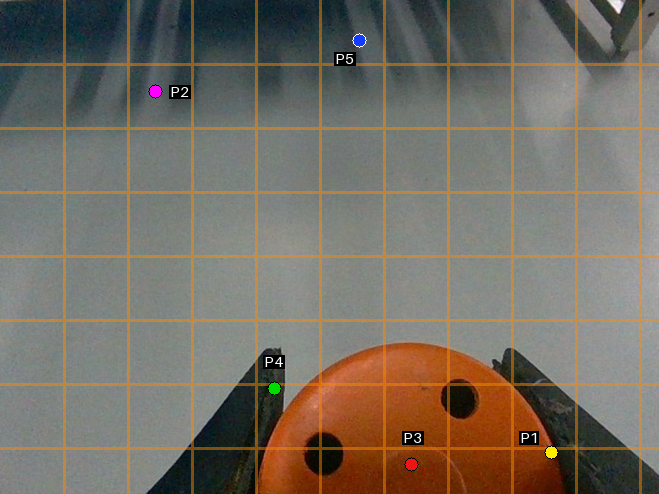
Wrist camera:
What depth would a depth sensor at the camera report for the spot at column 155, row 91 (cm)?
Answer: 102 centimetres
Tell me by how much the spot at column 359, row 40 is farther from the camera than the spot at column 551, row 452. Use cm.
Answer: 104 centimetres
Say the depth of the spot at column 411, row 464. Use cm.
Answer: 7 centimetres
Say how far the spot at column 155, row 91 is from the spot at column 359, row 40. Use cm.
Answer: 46 centimetres
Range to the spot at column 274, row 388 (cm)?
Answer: 10 centimetres
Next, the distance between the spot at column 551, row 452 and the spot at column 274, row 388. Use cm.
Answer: 5 centimetres
